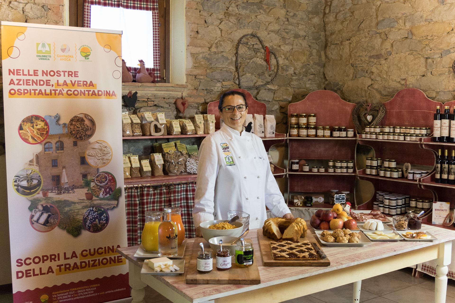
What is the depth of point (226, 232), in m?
1.98
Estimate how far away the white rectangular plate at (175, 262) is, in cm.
176.1
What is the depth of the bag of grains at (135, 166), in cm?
411.3
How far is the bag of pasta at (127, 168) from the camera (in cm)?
406.2
